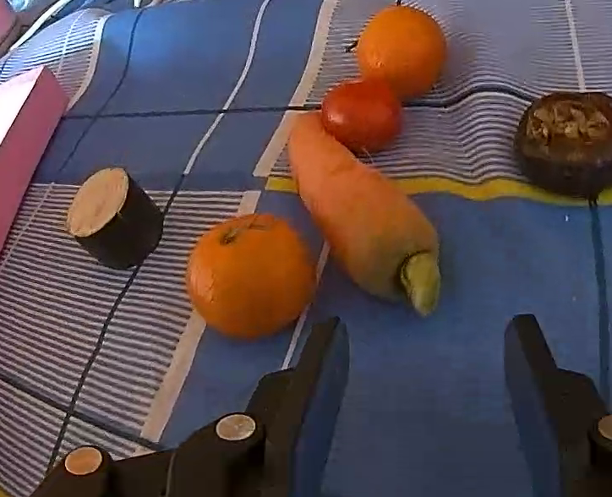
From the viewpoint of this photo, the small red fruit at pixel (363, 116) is 0.19 metres away.
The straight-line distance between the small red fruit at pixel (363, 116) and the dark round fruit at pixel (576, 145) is 0.08 metres.
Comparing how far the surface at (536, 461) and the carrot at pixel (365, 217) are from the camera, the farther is the carrot at pixel (365, 217).
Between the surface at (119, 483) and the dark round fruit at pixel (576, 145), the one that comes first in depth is the surface at (119, 483).
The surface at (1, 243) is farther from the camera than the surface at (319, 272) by 0.07 metres.
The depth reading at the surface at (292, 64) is 0.25 metres.
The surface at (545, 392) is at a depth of 0.09 metres.
